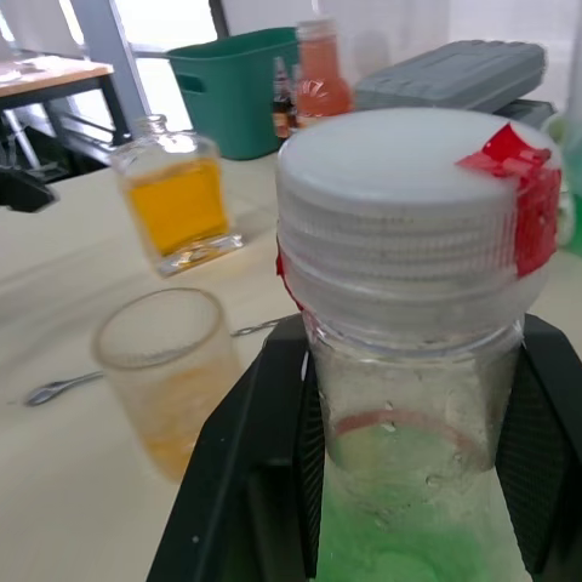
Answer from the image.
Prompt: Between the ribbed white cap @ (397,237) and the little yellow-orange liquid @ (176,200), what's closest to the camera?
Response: the ribbed white cap

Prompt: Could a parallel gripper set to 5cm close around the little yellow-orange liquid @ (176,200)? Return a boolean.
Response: false

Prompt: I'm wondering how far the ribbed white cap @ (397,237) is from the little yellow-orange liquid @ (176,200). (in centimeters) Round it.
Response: approx. 43cm

